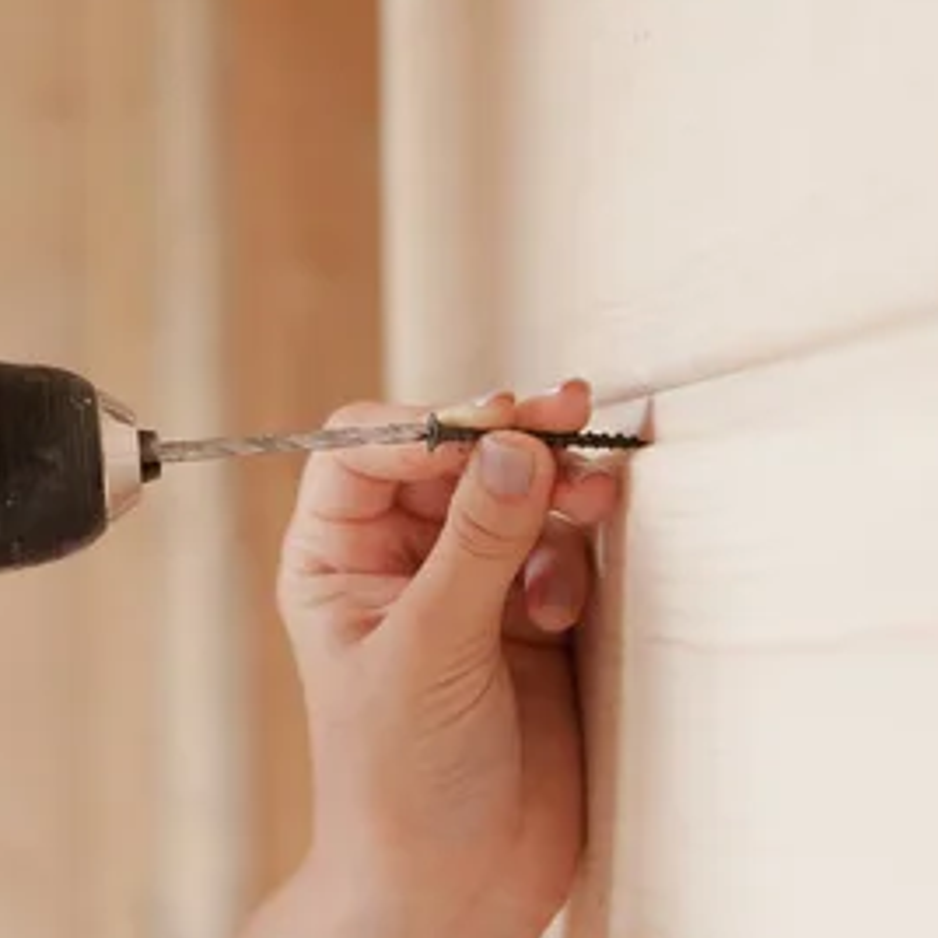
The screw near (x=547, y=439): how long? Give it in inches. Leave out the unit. 1.8
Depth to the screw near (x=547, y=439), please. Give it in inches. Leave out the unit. 23.4
